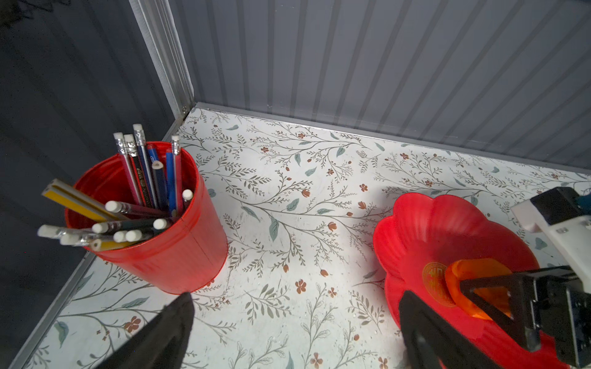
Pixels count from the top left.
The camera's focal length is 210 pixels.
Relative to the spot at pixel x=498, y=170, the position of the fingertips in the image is lower.
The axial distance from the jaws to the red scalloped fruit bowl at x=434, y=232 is 22 cm.
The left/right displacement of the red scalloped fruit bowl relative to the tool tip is 24 cm to the right.
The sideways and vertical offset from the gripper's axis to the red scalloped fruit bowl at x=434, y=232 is 24 cm to the right and 14 cm down.
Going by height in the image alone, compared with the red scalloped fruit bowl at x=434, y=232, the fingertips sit lower.
